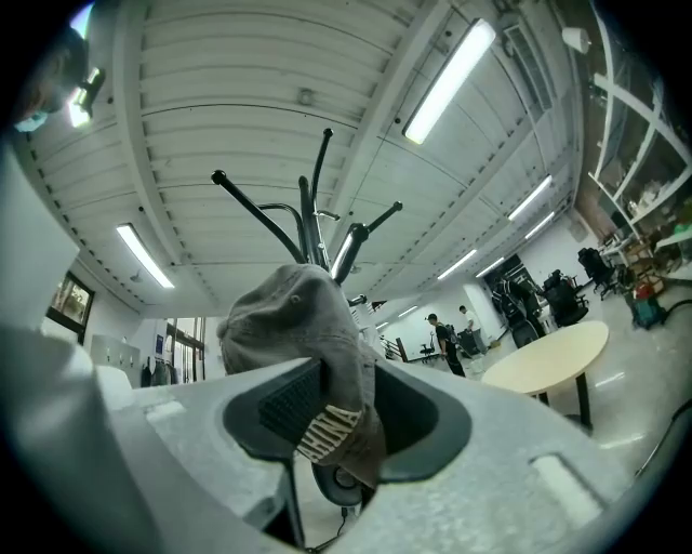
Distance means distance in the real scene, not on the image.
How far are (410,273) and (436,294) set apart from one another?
6.617 ft

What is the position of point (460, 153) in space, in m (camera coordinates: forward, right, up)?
(1.497, 1.394, 1.530)

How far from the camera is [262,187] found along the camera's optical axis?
1.424 metres

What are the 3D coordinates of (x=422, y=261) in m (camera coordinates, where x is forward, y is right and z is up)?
(3.698, 1.790, 0.376)

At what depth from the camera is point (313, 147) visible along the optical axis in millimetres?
1236

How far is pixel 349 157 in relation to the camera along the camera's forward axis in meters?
1.331

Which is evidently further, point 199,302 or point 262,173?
point 199,302

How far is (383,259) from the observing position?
10.690ft

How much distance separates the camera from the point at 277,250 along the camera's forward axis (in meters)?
2.273

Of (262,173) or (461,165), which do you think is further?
(461,165)

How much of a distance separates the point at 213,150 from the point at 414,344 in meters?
6.565

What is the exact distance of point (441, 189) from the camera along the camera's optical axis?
200.1 cm

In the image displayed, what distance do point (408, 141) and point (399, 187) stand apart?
58.9 cm

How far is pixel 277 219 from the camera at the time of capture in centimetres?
181.7

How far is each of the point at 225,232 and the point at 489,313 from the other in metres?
7.167

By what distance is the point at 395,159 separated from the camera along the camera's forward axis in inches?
59.58

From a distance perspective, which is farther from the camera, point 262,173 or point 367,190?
point 367,190
